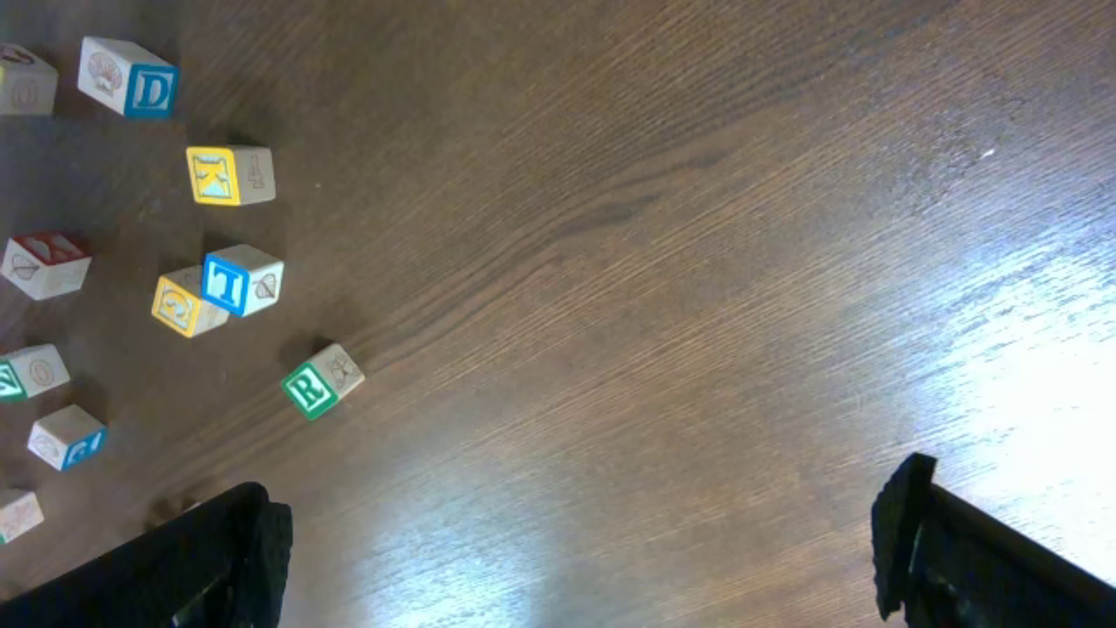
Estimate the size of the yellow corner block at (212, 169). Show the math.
Real span ≈ 3.1 cm
Endpoints: (209, 146), (217, 205)
Apparent span = √((217 − 209)² + (205 − 146)²) = 60 px
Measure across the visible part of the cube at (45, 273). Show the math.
Real span ≈ 4.3 cm
Endpoints: (45, 232), (45, 297)
Apparent span = 297 − 232 = 65 px
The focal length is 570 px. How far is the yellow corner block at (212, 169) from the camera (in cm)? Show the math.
Depth = focal length × real span / apparent span = 570 × 3.1 / 60 = 29.4 cm
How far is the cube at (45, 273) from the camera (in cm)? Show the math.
Depth = focal length × real span / apparent span = 570 × 4.3 / 65 = 37.7 cm
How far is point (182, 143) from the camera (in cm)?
34.1
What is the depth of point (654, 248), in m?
0.297
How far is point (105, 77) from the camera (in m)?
0.304
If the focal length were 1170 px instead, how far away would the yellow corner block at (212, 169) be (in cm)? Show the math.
Depth = focal length × real span / apparent span = 1170 × 3.1 / 60 = 60.5 cm
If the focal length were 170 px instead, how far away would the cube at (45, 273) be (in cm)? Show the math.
Depth = focal length × real span / apparent span = 170 × 4.3 / 65 = 11.2 cm
